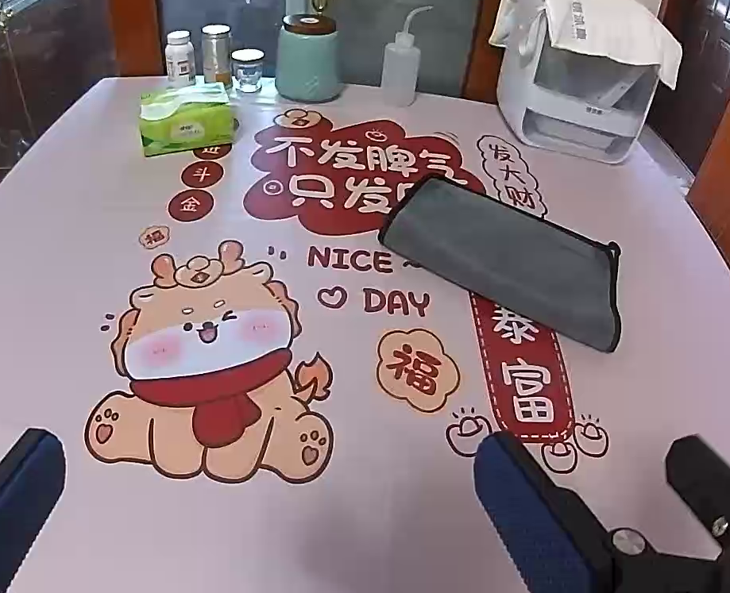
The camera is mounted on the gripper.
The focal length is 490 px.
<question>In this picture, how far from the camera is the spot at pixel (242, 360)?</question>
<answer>Along the camera's viewing axis, the spot at pixel (242, 360) is 43.0 cm out.</answer>
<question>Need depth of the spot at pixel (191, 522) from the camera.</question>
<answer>The spot at pixel (191, 522) is at a depth of 32.4 cm.</answer>
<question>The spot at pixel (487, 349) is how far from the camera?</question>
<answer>The spot at pixel (487, 349) appears at a camera distance of 48.2 cm.</answer>
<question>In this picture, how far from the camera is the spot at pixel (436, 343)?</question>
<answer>The spot at pixel (436, 343) is at a depth of 47.8 cm.</answer>
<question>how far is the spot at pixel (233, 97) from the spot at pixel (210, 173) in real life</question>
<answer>The segment joining the spot at pixel (210, 173) and the spot at pixel (233, 97) has a length of 24.2 cm.</answer>
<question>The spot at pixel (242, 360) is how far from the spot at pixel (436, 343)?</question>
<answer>The spot at pixel (436, 343) and the spot at pixel (242, 360) are 18.8 cm apart.</answer>
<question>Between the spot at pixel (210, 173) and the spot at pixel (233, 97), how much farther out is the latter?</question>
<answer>The spot at pixel (233, 97) is farther from the camera than the spot at pixel (210, 173) by 16.0 cm.</answer>
